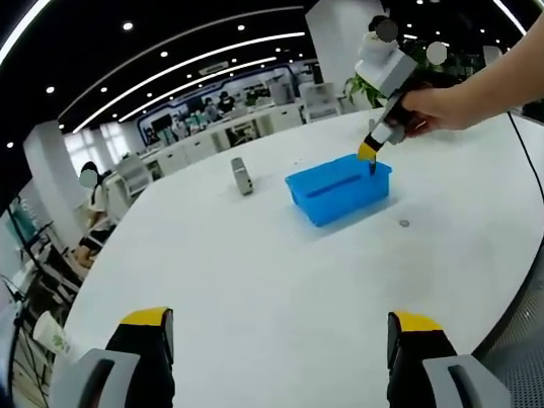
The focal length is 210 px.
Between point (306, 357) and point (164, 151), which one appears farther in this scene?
point (164, 151)

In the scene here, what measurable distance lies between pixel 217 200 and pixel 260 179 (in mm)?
131

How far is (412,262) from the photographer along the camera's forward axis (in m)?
0.215

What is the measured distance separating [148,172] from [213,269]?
109.27 inches

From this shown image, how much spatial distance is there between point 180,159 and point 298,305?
272.6 cm

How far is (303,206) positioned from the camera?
339 millimetres

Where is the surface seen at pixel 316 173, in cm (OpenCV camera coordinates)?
(8.8, -6.1, 41.6)

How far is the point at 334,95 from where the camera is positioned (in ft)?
8.756

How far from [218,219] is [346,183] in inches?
11.15

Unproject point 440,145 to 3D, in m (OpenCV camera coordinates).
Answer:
(0.492, -0.179, 0.470)

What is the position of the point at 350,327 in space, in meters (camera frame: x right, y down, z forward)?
(0.077, 0.124, 0.178)

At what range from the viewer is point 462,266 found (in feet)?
0.571

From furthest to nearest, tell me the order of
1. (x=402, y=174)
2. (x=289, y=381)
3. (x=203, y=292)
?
1. (x=402, y=174)
2. (x=203, y=292)
3. (x=289, y=381)

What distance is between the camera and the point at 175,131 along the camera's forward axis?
16.056 feet

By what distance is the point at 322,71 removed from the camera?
3.280 m

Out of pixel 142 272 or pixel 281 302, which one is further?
pixel 142 272

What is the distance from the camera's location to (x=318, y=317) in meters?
0.201

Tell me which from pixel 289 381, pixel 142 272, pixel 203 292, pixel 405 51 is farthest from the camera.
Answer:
pixel 142 272

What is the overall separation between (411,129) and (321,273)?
0.246 meters

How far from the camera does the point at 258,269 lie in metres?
0.292

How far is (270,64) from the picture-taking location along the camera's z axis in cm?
448.8

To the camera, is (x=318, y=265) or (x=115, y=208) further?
(x=115, y=208)

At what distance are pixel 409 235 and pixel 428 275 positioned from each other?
7.6 centimetres
